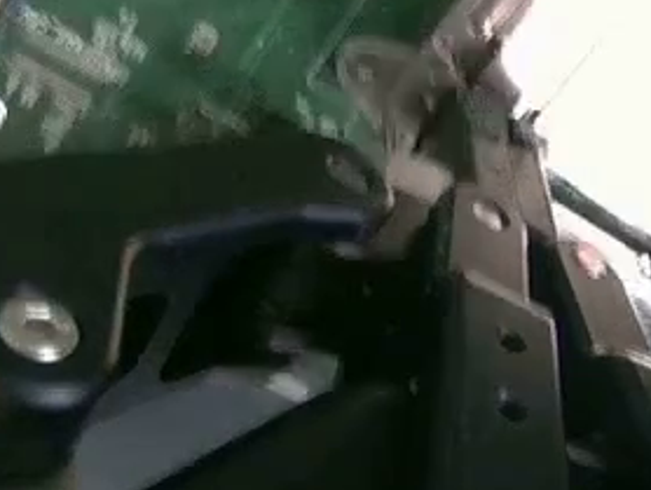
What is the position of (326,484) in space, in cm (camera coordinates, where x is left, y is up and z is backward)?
(0.0, -1.9, -7.5)

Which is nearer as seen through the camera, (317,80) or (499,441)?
(499,441)

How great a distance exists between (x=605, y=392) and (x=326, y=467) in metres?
0.035

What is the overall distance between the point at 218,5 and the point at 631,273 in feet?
0.296

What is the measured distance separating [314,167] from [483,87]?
5.5 centimetres

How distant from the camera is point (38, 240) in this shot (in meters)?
0.081

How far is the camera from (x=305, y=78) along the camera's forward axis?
16.3 cm

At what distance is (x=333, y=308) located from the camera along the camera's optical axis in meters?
0.110

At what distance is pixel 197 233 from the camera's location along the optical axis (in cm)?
9.2

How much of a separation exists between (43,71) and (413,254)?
0.087 metres

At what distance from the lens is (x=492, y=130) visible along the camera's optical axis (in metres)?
0.144

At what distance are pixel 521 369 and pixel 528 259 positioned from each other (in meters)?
0.039

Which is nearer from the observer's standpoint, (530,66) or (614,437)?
(614,437)

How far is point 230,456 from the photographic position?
75mm

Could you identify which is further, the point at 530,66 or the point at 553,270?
the point at 530,66

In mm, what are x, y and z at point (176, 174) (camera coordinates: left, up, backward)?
(15, 7, -97)

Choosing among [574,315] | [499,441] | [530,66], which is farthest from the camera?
[530,66]

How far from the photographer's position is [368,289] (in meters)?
0.111

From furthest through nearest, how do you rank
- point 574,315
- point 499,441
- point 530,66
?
point 530,66, point 574,315, point 499,441

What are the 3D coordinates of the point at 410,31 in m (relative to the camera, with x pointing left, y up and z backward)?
(-0.015, 0.036, -0.156)

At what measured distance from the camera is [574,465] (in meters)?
0.090

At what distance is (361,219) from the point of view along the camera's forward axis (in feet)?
0.352

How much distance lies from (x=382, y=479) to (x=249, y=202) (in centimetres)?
3.4
